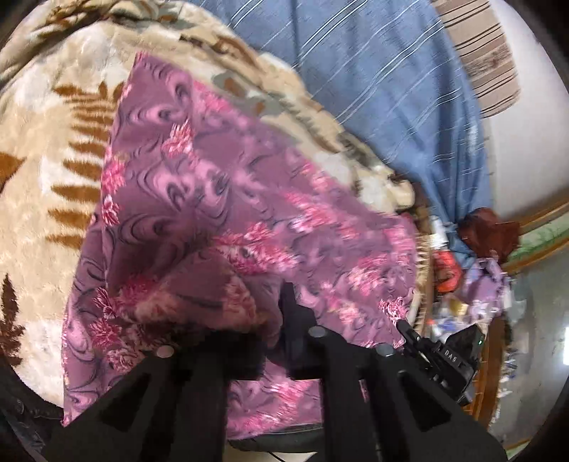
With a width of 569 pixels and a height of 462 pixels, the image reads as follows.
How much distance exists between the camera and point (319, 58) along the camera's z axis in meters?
0.300

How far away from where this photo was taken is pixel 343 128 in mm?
400

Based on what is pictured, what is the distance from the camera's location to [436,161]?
0.475m

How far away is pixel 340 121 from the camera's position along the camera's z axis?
0.395 m

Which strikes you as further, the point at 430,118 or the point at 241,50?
the point at 430,118

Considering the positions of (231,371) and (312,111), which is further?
(312,111)

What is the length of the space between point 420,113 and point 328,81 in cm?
24.9

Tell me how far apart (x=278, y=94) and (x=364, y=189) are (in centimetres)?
23.9

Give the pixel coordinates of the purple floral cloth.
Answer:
(221, 198)

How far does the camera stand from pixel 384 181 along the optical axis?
46.0 centimetres

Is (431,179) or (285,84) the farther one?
(431,179)

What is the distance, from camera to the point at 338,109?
37.7 centimetres

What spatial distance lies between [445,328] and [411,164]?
0.528 m

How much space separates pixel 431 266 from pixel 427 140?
0.368 metres

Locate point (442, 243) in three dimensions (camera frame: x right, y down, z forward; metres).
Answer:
(0.559, 0.036, 0.574)

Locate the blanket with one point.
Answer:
(38, 185)

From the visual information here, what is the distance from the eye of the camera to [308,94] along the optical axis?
13.65 inches

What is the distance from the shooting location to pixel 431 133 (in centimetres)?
41.4

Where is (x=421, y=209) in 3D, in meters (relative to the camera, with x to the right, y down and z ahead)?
(0.389, -0.064, 0.485)
